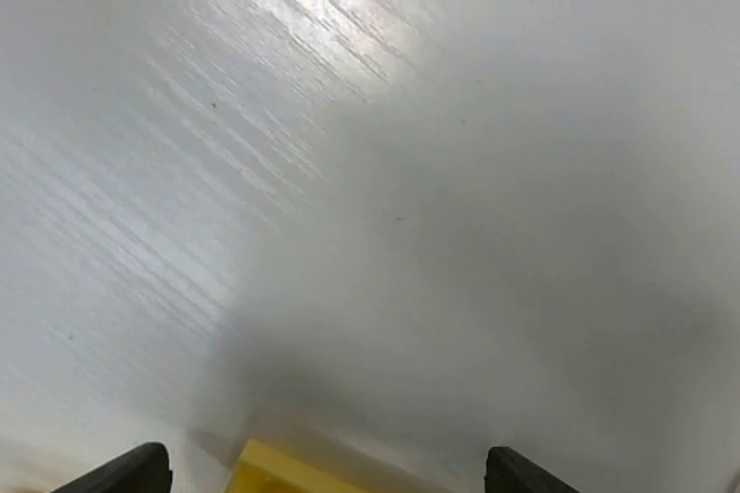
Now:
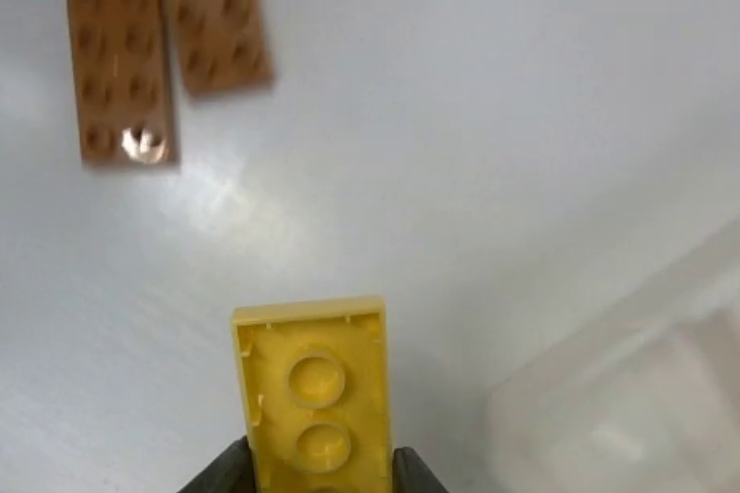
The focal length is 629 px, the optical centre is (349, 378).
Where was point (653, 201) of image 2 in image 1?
out of view
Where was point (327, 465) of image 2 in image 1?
moved
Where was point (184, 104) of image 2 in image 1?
out of view
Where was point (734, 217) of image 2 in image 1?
out of view
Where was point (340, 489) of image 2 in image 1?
moved
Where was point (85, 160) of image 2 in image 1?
out of view
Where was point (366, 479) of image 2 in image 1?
moved
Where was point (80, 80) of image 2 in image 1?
out of view
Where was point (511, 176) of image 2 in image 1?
out of view
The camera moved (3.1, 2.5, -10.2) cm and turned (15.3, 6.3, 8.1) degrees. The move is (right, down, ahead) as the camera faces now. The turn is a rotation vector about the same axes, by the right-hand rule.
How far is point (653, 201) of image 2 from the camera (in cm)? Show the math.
Same point in image 1: out of view, so can't triangulate
Depth by eye: about 24.0 cm
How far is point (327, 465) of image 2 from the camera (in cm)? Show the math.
Same point in image 1: it moved, so can't triangulate
Depth by eye: about 13.7 cm
